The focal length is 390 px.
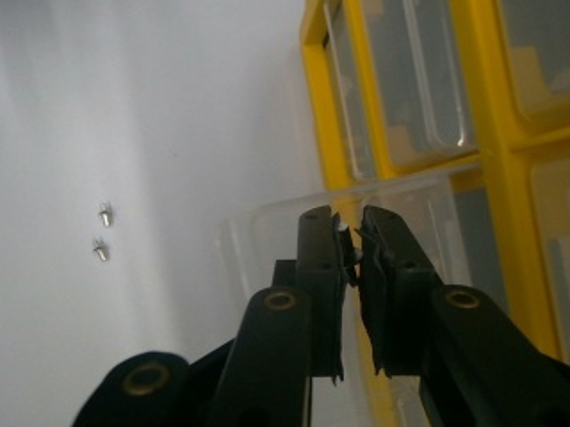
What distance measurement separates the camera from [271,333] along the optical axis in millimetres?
63

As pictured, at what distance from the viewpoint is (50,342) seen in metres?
0.30

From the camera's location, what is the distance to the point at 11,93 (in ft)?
0.99

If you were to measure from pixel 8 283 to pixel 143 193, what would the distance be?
0.382ft

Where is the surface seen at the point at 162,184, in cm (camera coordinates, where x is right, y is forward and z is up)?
(-9.5, 31.0, 2.3)

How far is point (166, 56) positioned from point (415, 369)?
12.06 inches

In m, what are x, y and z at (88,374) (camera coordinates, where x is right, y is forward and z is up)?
(-0.148, 0.303, -0.122)

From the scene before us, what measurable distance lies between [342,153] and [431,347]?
0.24m

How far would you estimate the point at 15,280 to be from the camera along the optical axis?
299 millimetres

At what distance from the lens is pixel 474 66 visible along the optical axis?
0.11m

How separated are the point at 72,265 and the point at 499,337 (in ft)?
1.03

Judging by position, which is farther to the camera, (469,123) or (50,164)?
(50,164)

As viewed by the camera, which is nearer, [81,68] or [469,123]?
[469,123]

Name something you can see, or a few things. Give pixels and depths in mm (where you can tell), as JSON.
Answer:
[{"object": "clear drawer", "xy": [266, 221]}, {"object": "organiser", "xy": [494, 178], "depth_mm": 115}]

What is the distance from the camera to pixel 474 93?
0.12 m

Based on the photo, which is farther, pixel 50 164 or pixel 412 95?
pixel 50 164

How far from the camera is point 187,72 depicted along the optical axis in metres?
0.31

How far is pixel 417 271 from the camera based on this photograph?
0.241 feet
